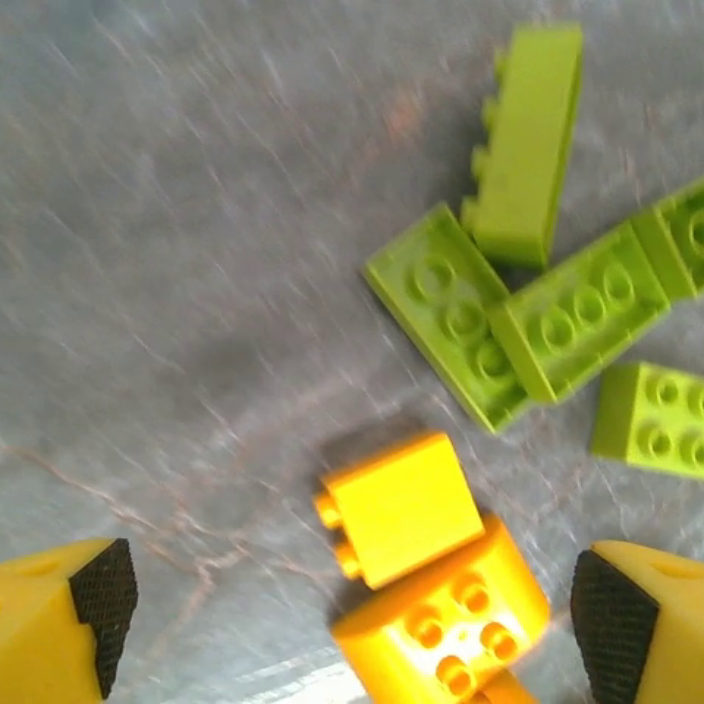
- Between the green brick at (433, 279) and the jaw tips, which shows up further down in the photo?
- The jaw tips
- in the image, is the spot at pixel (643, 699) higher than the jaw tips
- No
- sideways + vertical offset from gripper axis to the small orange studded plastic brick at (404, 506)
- Right 1.4 cm and down 3.8 cm
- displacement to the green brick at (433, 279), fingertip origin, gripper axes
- Right 2.4 cm, up 1.6 cm and forward 9.9 cm
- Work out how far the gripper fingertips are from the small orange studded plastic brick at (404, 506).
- 7.2 cm
